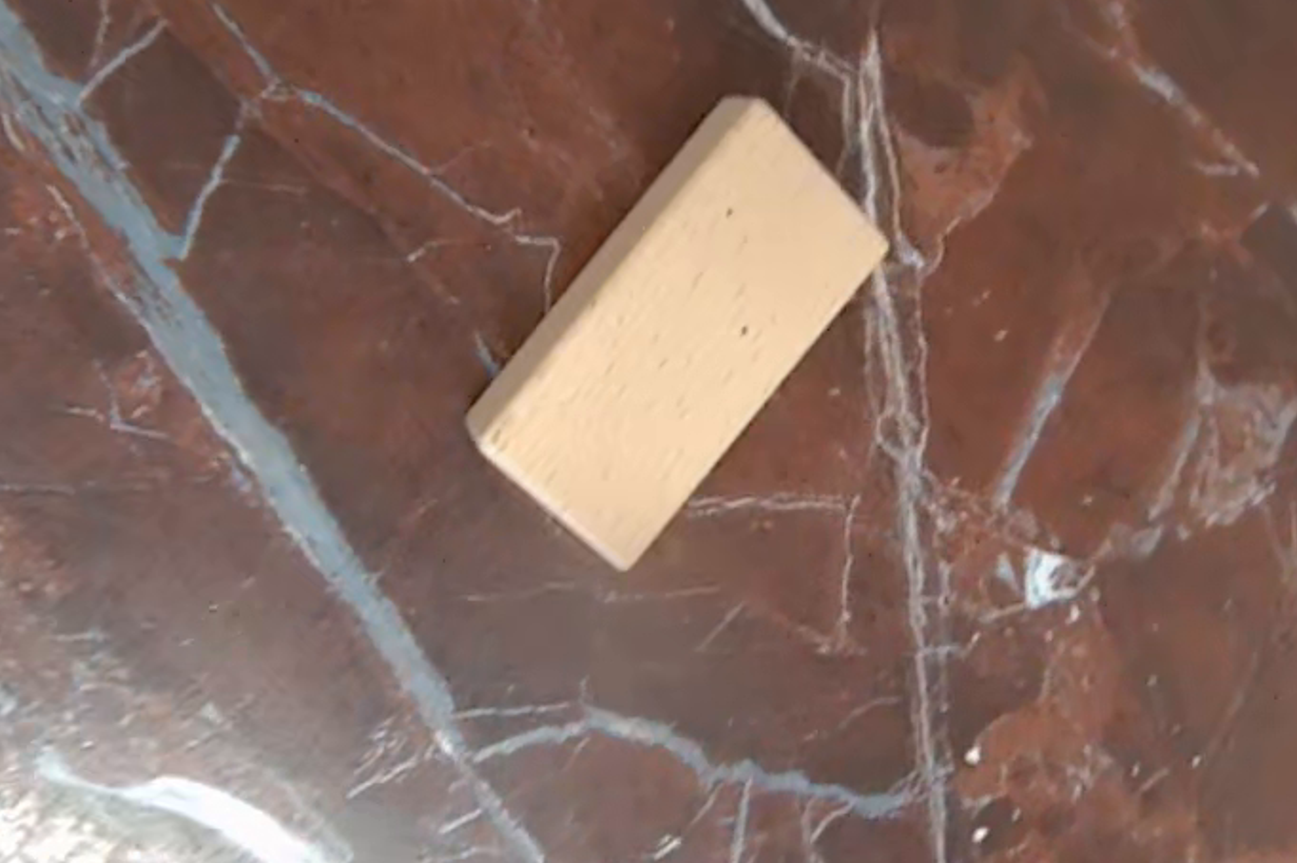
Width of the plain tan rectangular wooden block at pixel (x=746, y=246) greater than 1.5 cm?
yes
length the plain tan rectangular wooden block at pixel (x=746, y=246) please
approximately 0.059 m
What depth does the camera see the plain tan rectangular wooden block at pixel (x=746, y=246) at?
approximately 0.178 m
